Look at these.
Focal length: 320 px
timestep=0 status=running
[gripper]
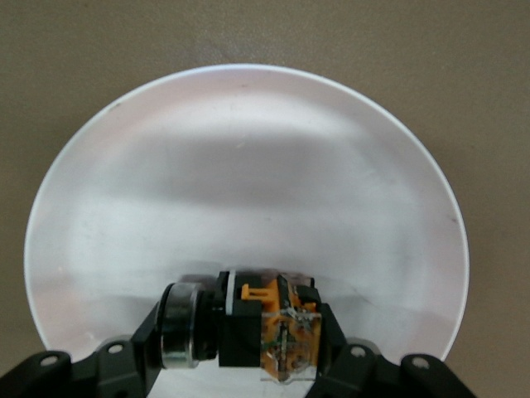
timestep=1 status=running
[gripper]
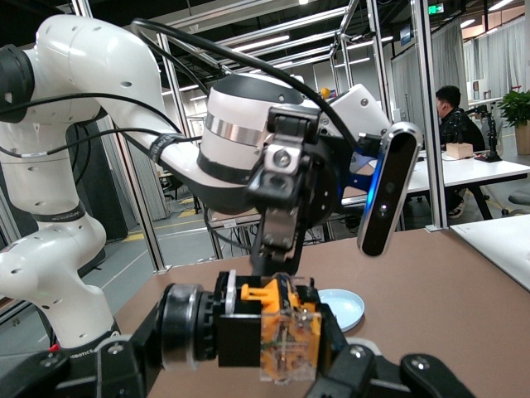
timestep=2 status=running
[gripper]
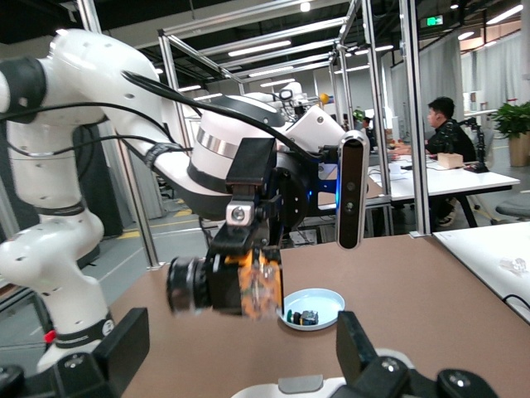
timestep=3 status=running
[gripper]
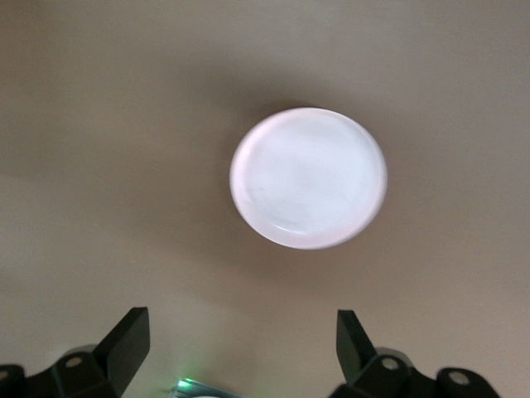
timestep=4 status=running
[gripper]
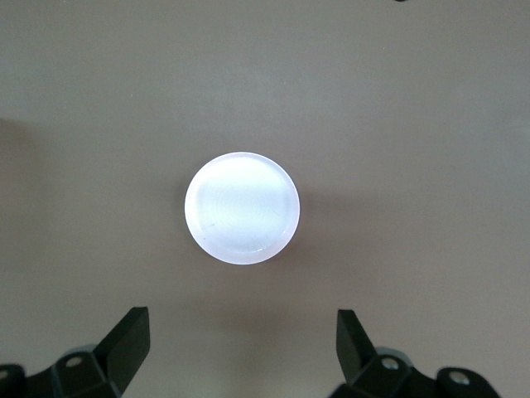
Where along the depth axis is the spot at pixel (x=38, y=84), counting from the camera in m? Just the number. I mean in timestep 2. 0.500
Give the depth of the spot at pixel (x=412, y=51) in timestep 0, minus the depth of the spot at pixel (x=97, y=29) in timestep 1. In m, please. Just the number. -0.311
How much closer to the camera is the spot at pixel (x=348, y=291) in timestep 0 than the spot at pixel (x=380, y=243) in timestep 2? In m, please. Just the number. 1.084
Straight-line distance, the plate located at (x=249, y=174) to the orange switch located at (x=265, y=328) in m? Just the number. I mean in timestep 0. 0.063
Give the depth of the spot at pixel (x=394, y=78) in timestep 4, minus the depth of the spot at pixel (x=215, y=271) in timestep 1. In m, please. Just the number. -0.749
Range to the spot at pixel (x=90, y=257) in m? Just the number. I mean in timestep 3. 0.493
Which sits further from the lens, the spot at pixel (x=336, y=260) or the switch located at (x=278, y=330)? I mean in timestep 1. spot at pixel (x=336, y=260)
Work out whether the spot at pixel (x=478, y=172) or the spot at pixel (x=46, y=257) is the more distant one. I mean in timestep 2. spot at pixel (x=478, y=172)
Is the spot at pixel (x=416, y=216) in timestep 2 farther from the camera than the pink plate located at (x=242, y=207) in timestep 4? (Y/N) Y
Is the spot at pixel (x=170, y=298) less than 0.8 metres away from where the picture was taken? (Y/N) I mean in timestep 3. Y
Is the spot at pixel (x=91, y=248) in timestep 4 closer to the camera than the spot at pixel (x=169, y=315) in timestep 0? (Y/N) N
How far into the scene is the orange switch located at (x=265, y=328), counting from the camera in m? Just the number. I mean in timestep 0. 0.124
